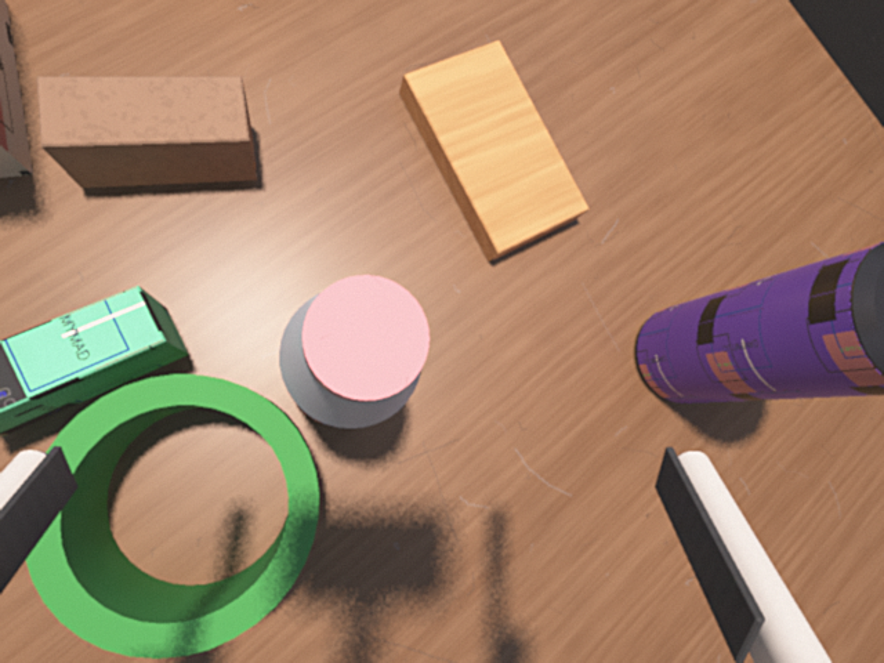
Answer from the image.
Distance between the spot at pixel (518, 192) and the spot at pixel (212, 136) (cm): 14.5 cm
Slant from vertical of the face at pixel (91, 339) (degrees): 90 degrees
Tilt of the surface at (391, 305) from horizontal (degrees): 0 degrees
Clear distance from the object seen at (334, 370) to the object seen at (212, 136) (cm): 8.1 cm
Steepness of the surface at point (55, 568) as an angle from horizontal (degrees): 0 degrees
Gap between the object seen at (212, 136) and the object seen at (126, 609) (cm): 9.4 cm
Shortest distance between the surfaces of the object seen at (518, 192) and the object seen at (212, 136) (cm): 7.8 cm
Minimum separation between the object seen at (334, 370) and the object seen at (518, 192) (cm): 7.6 cm
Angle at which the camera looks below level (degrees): 74 degrees
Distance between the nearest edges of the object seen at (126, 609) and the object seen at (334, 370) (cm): 0.6 cm
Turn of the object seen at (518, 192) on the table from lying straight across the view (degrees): 61 degrees
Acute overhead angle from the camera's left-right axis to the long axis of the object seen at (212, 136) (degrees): 9 degrees
